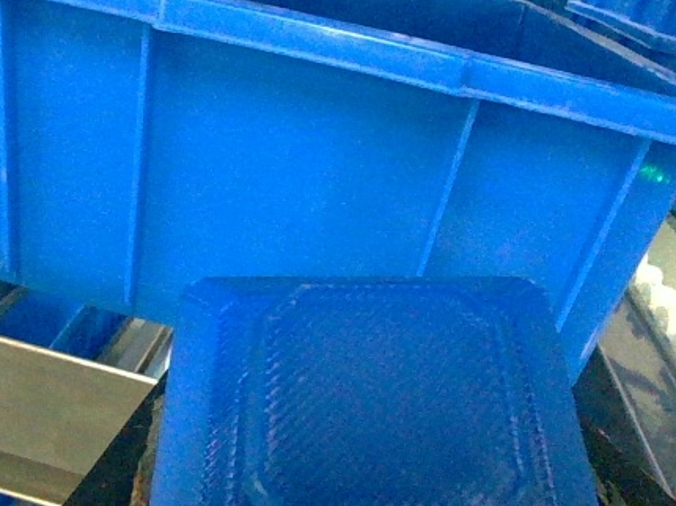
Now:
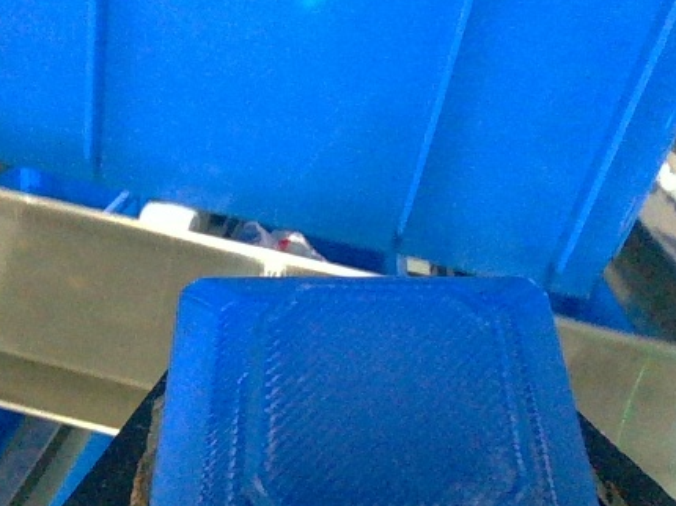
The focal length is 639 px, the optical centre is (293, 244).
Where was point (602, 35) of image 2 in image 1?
[555, 230]
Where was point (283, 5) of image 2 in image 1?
[293, 195]
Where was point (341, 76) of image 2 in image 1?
[340, 249]
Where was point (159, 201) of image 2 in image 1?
hidden
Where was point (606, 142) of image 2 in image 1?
[560, 308]
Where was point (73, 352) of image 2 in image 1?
hidden
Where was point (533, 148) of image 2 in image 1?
hidden
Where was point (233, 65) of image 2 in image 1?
[250, 236]
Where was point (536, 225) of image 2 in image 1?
hidden
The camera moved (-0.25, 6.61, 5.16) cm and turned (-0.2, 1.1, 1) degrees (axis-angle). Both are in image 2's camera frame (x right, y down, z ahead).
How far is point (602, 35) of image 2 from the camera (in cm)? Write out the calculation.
In image 1: (555, 230)
Lens distortion: small
With the camera's turn undone = (555, 230) rotated by (0.2, -1.1, -1) degrees = (541, 223)
Disparity in y = 223 − 35 = 188 px
Pixels from centre = 223 − 244 = -21 px
Depth = (focal length × move down − pixels from centre × move ahead) / disparity = (639 × 6.61 − (-21) × 5.16) / 188 = (4223.79 − (-108.36)) / 188 = 4332.15 / 188 = 23.0 cm
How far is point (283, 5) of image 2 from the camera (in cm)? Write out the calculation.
In image 1: (293, 195)
Lens distortion: small
With the camera's turn undone = (293, 195) rotated by (0.2, -1.1, -1) degrees = (280, 193)
Disparity in y = 193 − 5 = 188 px
Pixels from centre = 193 − 244 = -51 px
Depth = (focal length × move down − pixels from centre × move ahead) / disparity = (639 × 6.61 − (-51) × 5.16) / 188 = (4223.79 − (-263.16)) / 188 = 4486.95 / 188 = 23.9 cm
